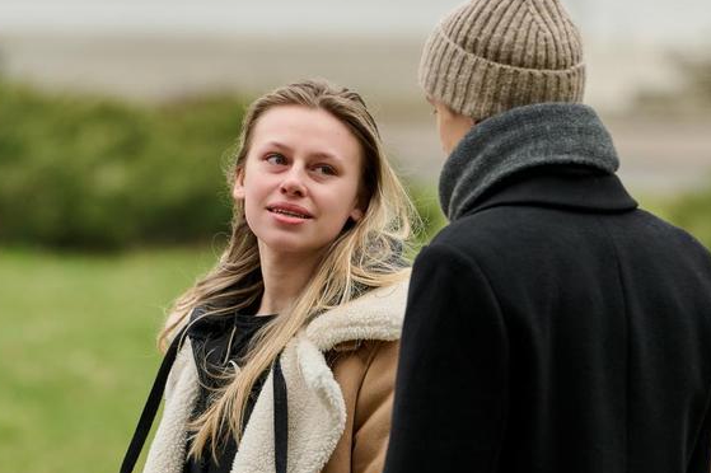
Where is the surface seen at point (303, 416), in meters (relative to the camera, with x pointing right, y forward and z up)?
(-0.10, 5.22, -0.33)

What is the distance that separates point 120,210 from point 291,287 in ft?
64.4

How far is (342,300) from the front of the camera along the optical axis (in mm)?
5371

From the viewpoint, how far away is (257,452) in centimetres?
516

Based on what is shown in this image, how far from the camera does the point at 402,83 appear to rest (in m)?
49.4

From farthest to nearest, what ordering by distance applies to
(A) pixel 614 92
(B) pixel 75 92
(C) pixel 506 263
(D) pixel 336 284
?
(A) pixel 614 92 → (B) pixel 75 92 → (D) pixel 336 284 → (C) pixel 506 263

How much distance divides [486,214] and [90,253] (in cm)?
2069

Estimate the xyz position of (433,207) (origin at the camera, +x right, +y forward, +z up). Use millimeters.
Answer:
(620, 22566, 229)

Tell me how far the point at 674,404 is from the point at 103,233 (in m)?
20.4

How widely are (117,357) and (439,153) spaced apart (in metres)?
22.2

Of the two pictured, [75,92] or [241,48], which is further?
[241,48]

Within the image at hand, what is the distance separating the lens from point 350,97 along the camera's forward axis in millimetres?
5606

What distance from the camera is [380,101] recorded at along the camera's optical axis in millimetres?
47851

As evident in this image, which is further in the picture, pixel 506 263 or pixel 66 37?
pixel 66 37

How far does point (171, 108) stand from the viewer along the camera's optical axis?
116 feet

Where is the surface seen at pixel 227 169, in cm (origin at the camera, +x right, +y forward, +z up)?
(-29, 641, 15)

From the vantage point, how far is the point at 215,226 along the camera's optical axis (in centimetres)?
2643

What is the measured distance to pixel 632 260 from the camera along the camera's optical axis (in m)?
4.44

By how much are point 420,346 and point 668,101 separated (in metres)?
45.7

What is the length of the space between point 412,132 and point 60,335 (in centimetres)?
2671

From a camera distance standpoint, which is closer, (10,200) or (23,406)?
(23,406)

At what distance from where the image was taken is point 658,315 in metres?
4.48

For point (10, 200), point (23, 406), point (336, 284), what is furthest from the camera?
point (10, 200)
